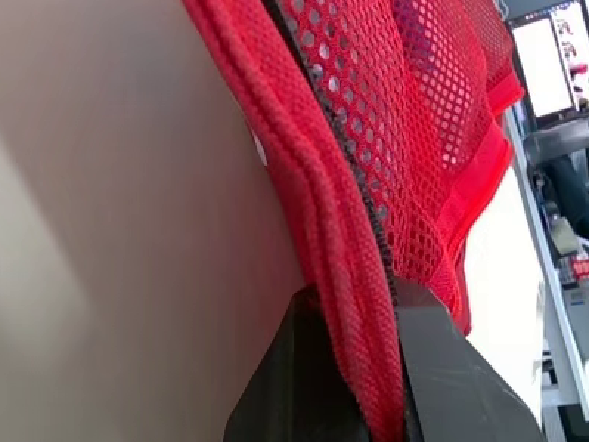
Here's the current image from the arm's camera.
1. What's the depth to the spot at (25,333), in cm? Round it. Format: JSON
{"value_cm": 8}
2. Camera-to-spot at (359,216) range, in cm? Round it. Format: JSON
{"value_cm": 6}
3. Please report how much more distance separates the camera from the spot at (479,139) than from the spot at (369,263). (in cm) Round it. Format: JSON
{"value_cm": 11}
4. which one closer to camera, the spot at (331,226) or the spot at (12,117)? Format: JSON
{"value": "spot at (331,226)"}
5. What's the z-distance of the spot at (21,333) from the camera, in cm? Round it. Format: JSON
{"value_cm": 8}
